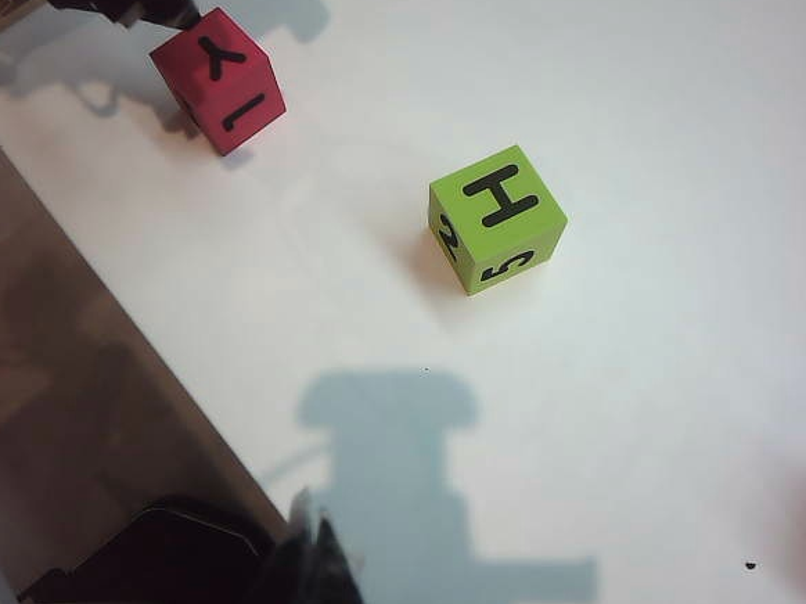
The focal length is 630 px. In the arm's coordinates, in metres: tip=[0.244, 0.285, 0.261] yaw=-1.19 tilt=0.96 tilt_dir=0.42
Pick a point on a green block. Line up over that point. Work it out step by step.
Green block: at (496, 220)
Going straight down, the gripper lands at: (385, 550)
Gap right in the image ≈ 0.056 m
Gap up in the image ≈ 0.151 m
Image right, in the arm's axes = (cos(yaw), sin(yaw)) = (cos(-1.19), sin(-1.19)) = (0.372, -0.928)
Image up, in the arm's axes = (-sin(yaw), cos(yaw)) = (0.928, 0.372)
Move = gap right · image right + gap up · image up = 0.056 · (0.372, -0.928) + 0.151 · (0.928, 0.372) = (0.161, 0.004) m
New position = tip + move = (0.244, 0.285) + (0.161, 0.004) = (0.405, 0.289) m
Length of the move = √(0.161² + 0.004²) = 0.161 m
Lined up before the move (within 0.02 m)? 0.161 ≥ 0.02, so no
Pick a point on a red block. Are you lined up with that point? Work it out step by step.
Red block: at (218, 79)
Going straight down, the gripper lands at: (385, 550)
Gap right in the image ≈ -0.094 m
Gap up in the image ≈ 0.240 m
Image right, in the arm's axes = (cos(yaw), sin(yaw)) = (cos(-1.19), sin(-1.19)) = (0.372, -0.928)
Image up, in the arm's axes = (-sin(yaw), cos(yaw)) = (0.928, 0.372)
Move = gap right · image right + gap up · image up = -0.094 · (0.372, -0.928) + 0.240 · (0.928, 0.372) = (0.188, 0.177) m
New position = tip + move = (0.244, 0.285) + (0.188, 0.177) = (0.432, 0.462) m
Length of the move = √(0.188² + 0.177²) = 0.258 m
Lined up (within 0.02 m)? 0.258 ≥ 0.02, so no
